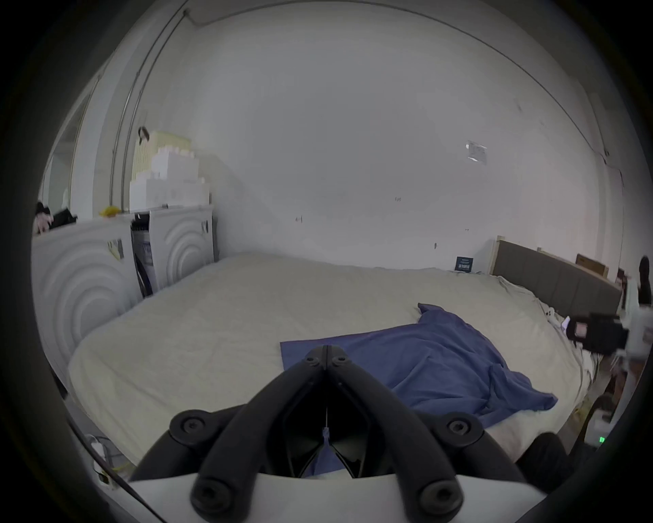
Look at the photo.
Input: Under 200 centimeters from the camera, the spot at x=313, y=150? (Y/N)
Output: Y
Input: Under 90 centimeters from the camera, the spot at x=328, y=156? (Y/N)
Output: N
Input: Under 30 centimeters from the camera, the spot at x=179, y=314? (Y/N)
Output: N
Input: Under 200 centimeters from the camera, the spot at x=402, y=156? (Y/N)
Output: Y
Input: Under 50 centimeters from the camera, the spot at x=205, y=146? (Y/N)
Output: N
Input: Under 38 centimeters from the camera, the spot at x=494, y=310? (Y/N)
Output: N
